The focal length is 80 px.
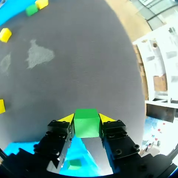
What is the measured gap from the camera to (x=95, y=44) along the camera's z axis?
15.0 centimetres

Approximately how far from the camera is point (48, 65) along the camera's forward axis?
0.427 feet

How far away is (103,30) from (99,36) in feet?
0.088

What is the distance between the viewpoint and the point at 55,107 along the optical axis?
0.137 metres

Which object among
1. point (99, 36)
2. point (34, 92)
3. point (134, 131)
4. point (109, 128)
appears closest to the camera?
point (109, 128)

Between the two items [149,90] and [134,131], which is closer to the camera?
[134,131]

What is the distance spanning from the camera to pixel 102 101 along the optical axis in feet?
0.521

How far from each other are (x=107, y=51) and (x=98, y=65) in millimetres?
41

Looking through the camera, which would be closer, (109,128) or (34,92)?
(109,128)

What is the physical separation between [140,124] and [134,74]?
0.166m

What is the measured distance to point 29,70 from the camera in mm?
120

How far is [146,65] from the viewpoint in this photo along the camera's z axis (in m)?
0.972

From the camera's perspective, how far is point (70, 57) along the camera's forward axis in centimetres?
13.9

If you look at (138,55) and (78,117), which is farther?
(138,55)

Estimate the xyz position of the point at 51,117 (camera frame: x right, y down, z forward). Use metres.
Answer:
(-0.074, 0.057, 0.135)

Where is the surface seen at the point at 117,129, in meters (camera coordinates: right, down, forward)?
(0.029, 0.042, 0.068)

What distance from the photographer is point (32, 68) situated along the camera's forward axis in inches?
4.80

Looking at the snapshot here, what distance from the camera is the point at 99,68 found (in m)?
0.154

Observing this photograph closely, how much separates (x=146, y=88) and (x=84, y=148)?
4.776 feet

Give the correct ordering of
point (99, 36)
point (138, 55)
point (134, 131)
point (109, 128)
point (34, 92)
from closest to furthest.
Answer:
point (109, 128), point (34, 92), point (99, 36), point (134, 131), point (138, 55)

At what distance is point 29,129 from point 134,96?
10.61 inches

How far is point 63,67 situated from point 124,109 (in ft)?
0.541

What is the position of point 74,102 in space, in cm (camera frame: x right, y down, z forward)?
(-2.6, 2.5, 14.6)
